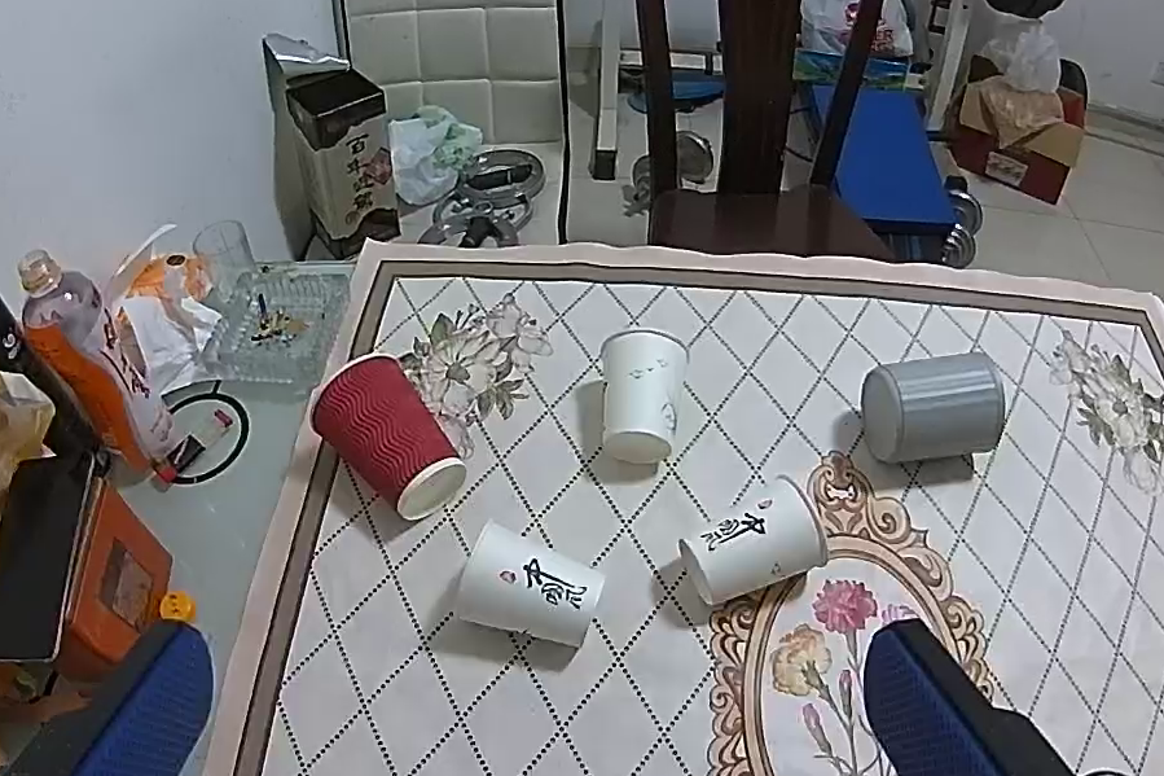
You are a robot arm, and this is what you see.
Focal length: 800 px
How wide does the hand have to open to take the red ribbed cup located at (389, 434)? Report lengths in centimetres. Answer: Best guess: 7.3 centimetres.
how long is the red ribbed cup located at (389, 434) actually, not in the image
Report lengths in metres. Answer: I make the red ribbed cup located at (389, 434) about 0.124 metres.
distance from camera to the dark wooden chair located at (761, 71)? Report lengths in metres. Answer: 1.179 metres or so.
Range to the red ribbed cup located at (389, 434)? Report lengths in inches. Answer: It's about 22.2 inches away.
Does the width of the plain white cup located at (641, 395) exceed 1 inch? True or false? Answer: True.
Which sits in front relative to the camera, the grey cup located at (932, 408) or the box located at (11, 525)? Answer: The closer one is the box.
